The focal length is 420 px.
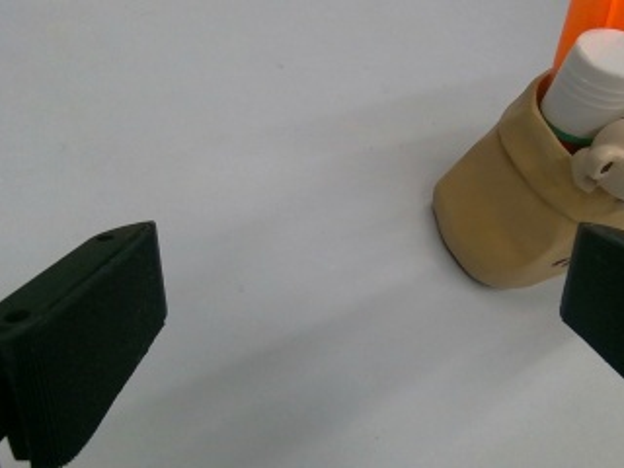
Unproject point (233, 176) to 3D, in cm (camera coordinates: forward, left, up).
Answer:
(20.4, 3.7, 2.7)

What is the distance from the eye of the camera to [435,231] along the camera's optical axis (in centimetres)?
21.1

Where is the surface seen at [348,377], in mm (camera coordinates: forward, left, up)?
(169, -15, -57)

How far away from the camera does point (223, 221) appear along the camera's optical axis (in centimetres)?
19.2

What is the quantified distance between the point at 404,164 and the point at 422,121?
0.121 feet

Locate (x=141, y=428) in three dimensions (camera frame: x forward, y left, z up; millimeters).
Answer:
(149, 59, -67)

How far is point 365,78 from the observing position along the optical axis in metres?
0.254

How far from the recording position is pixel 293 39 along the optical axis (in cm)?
25.9

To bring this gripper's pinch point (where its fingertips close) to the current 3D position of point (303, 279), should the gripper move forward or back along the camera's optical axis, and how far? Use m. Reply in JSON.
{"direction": "forward", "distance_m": 0.075}

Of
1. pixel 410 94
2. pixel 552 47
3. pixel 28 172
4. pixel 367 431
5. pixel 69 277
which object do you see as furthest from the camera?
pixel 552 47

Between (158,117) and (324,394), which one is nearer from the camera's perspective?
(324,394)

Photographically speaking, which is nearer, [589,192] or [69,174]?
[589,192]

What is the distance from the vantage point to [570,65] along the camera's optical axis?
132mm

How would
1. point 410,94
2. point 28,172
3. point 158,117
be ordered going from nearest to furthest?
1. point 28,172
2. point 158,117
3. point 410,94

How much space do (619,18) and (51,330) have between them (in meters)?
0.198

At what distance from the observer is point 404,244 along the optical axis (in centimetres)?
20.4

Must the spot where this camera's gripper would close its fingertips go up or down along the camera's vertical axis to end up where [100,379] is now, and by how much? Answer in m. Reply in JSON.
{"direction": "down", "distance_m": 0.023}

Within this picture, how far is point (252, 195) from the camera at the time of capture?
0.201 m

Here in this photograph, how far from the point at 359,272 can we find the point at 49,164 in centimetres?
14.4

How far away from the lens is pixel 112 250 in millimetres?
80

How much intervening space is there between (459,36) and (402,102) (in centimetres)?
9.1

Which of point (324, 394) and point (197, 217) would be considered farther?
point (197, 217)

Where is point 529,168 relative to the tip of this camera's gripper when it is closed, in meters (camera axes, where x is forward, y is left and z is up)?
(0.041, -0.064, 0.026)

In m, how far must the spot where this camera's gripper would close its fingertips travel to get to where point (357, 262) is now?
0.085

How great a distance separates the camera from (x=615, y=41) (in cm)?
13.0

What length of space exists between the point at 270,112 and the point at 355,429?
0.525 feet
